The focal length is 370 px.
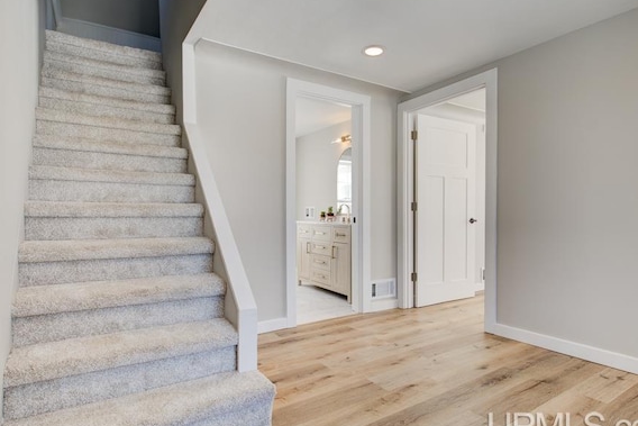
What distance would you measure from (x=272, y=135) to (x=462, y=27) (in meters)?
1.56

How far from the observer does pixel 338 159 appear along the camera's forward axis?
540cm

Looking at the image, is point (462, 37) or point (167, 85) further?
point (167, 85)

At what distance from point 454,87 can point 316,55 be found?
1230 millimetres

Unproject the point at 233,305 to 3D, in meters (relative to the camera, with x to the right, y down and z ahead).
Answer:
(-0.40, 0.44, 1.77)

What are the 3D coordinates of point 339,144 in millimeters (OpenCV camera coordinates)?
(303, -980, 5396)

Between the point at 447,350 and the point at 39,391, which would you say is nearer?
the point at 39,391

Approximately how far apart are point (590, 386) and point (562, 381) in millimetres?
132

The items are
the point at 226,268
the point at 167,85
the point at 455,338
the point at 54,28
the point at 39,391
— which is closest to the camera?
the point at 39,391

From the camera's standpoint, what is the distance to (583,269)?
2.35m

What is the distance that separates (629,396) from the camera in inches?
72.9

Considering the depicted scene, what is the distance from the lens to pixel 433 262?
3.78 metres

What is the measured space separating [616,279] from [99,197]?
10.2ft

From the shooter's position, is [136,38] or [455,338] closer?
[455,338]

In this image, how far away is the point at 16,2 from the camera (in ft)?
5.54

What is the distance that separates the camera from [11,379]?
4.26 feet

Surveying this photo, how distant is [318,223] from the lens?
450cm

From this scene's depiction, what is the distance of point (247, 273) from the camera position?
9.54ft

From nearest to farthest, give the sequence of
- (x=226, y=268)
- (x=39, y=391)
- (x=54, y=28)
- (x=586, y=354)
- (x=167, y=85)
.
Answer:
(x=39, y=391)
(x=226, y=268)
(x=586, y=354)
(x=167, y=85)
(x=54, y=28)

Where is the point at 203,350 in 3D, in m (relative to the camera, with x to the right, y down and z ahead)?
(-0.49, 0.59, 1.61)

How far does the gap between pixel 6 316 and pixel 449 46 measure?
2.90m

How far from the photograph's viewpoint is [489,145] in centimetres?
291

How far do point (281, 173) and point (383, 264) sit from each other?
1.39 m
